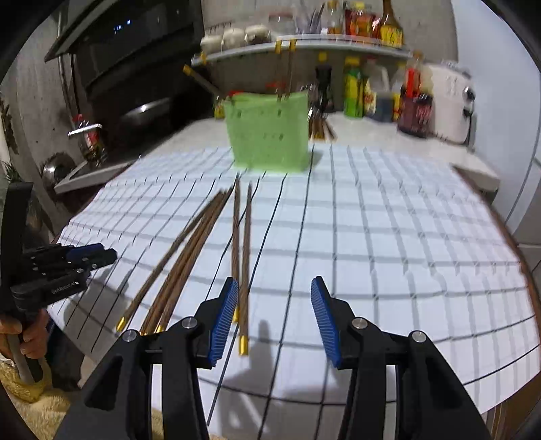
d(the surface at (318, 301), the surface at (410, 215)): 0.226 metres
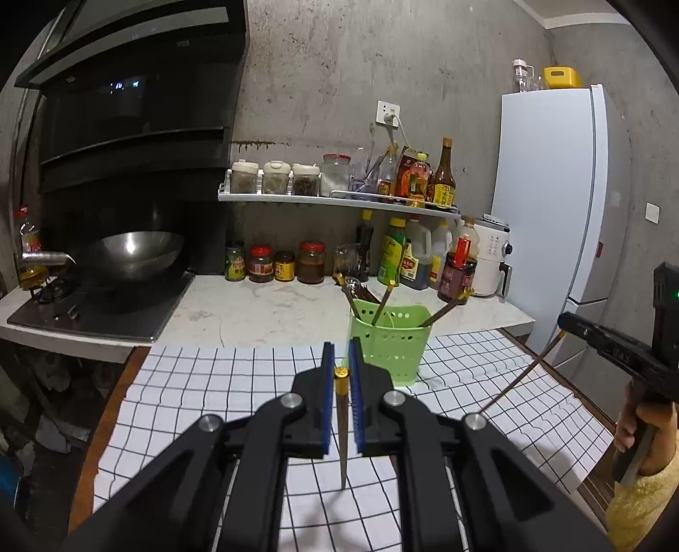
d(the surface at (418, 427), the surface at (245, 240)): 0.859 metres
